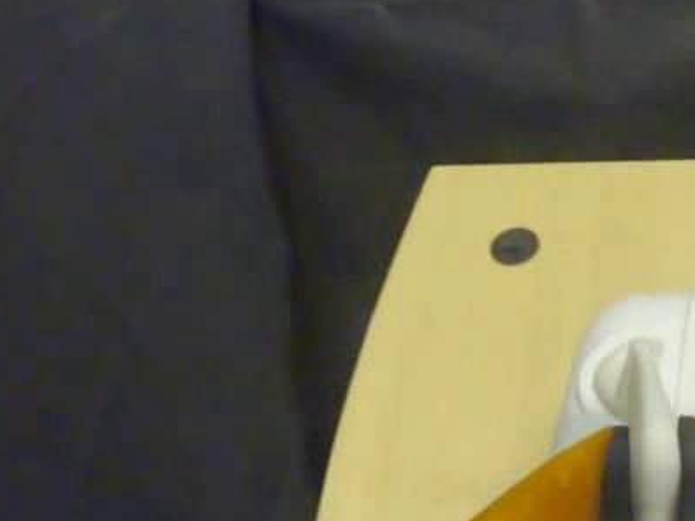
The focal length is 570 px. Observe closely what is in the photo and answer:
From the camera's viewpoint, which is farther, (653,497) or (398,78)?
(398,78)

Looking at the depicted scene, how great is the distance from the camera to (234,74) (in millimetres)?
1053

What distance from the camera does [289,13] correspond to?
0.949m

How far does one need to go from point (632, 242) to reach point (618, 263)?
39 millimetres

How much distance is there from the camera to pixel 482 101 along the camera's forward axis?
2.928 feet

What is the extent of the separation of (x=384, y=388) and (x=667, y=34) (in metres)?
0.654

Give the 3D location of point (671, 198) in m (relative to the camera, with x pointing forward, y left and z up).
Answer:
(0.581, -0.380, 0.082)

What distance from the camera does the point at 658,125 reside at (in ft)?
2.488

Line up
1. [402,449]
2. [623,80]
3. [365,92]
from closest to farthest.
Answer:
[402,449]
[623,80]
[365,92]

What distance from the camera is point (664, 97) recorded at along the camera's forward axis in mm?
716

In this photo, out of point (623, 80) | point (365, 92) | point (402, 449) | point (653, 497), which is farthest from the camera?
point (365, 92)

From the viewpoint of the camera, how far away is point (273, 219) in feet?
4.048

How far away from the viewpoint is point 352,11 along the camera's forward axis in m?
0.881

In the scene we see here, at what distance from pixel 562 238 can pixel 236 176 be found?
2.344ft

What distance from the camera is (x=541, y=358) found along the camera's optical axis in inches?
20.72

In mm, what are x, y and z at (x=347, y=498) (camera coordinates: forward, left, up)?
(521, 29, -258)

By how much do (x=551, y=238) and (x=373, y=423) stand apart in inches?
12.26

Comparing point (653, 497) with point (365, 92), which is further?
point (365, 92)

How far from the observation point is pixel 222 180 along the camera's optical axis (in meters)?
1.085

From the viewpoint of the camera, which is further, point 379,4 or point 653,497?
point 379,4

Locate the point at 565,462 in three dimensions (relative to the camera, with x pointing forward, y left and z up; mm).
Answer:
(117, -45, -54)

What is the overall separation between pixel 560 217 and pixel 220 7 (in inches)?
30.46

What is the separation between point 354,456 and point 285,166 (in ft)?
2.784
